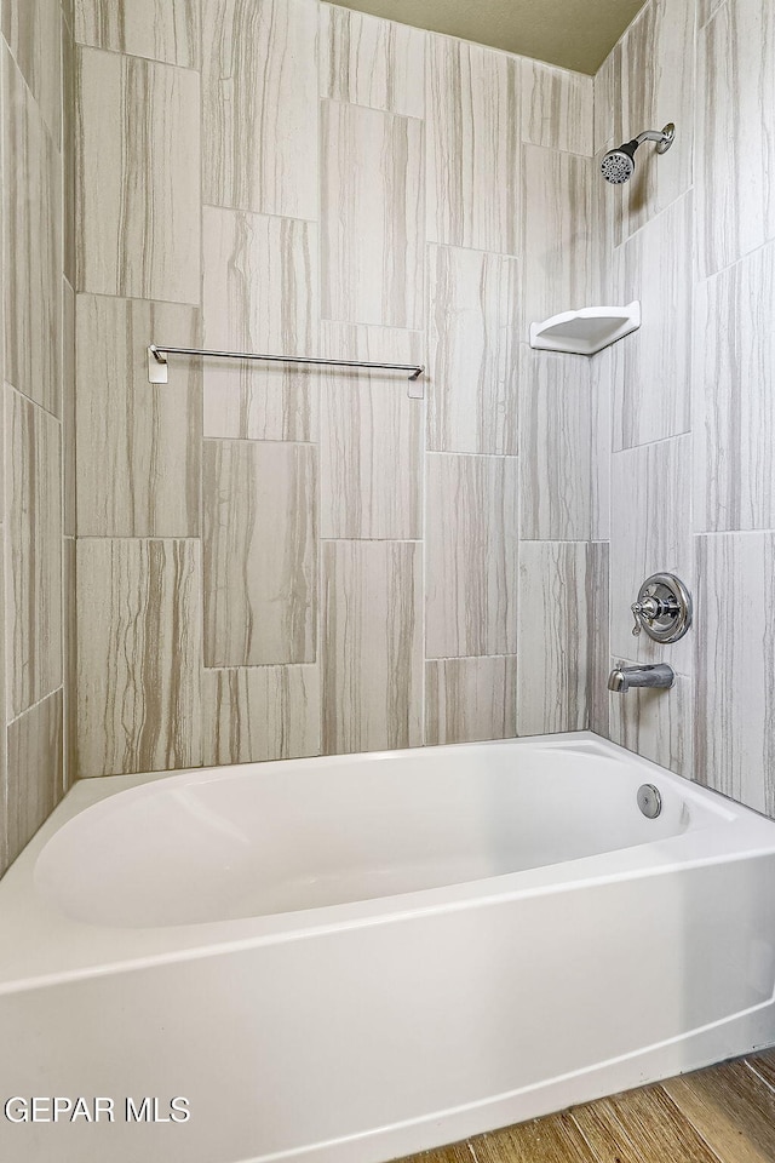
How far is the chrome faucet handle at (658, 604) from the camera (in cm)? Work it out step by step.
Edges: (662, 572), (662, 644)
Actual span: about 19.0 cm
Apparent span = 644 - 572 = 72 px
Focal length: about 600 px
Depth = focal length * actual span / apparent span = 600 * 19.0 / 72 = 158.3 cm
